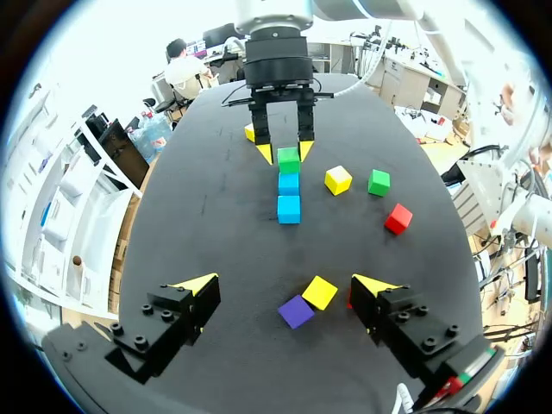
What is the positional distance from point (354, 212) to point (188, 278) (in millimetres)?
273

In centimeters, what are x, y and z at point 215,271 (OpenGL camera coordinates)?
(-9.8, -8.5, -23.5)

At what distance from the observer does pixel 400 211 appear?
22.9 centimetres

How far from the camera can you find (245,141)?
0.38 m

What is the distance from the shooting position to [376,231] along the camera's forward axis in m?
0.25

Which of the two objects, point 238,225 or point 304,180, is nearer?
point 238,225

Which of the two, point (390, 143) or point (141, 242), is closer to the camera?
point (141, 242)

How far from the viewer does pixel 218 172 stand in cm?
33.2

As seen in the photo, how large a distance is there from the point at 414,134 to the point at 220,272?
2167 millimetres

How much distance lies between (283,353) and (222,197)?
0.26m

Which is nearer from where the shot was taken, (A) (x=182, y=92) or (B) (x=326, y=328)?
(B) (x=326, y=328)

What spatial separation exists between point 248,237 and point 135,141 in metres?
1.95

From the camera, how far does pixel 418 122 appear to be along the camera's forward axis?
135.2 cm

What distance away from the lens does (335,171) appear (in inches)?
10.75

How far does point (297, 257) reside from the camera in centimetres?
23.9

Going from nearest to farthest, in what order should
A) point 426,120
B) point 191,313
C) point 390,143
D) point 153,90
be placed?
point 191,313 → point 390,143 → point 426,120 → point 153,90

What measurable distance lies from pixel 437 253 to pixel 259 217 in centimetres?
30.6

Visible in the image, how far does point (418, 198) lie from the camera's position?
0.27 m

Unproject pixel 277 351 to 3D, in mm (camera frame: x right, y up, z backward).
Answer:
(-9, -174, -176)

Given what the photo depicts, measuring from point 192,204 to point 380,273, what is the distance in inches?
12.76

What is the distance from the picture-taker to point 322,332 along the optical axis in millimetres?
185

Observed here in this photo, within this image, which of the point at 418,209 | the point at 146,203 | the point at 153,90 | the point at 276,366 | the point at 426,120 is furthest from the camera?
the point at 153,90

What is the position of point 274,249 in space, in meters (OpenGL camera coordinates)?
(-0.013, -0.053, -0.247)
